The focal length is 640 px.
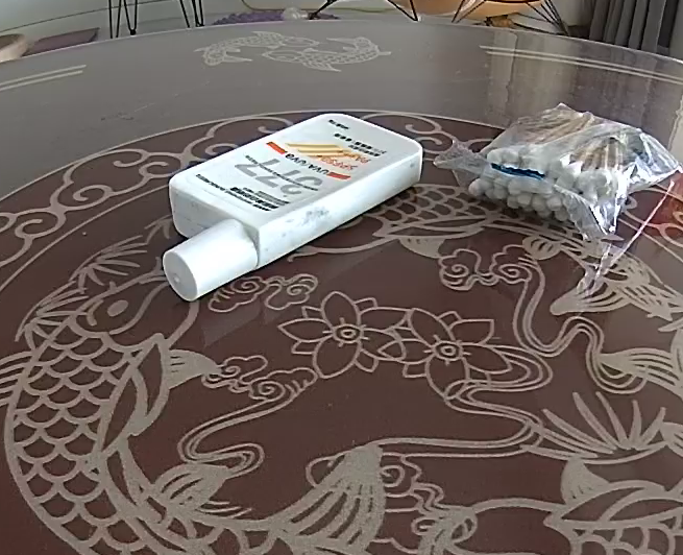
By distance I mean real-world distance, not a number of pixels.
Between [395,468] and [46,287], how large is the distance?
4.85 inches

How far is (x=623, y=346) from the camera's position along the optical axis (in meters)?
0.17

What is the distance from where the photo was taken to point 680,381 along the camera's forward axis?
0.545 ft

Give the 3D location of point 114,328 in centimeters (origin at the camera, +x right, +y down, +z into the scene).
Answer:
(-6.3, 1.2, 17.1)

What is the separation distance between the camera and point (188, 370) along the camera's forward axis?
0.520 feet

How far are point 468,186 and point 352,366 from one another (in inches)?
4.25

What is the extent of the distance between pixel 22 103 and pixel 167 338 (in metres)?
0.24

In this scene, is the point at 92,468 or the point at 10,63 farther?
the point at 10,63

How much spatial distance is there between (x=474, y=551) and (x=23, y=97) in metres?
0.35

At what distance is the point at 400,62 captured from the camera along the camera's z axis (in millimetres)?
370

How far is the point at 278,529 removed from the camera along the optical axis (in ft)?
0.40

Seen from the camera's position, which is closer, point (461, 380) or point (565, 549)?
point (565, 549)

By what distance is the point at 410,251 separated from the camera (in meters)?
0.20

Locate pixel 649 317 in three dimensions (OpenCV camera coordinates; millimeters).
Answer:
(97, 7, 188)

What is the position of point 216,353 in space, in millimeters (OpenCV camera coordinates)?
(-32, 19, 164)

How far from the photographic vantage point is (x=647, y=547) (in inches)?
4.81

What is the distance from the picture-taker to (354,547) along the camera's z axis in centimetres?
12.0

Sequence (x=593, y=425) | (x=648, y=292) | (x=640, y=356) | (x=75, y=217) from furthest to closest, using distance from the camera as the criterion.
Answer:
(x=75, y=217) > (x=648, y=292) > (x=640, y=356) > (x=593, y=425)

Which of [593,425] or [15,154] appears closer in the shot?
[593,425]

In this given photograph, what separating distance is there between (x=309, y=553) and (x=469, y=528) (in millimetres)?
34

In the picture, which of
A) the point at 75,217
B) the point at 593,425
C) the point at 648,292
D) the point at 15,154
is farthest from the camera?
the point at 15,154

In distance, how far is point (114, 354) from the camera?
0.16m

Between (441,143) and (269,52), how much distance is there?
6.11 inches
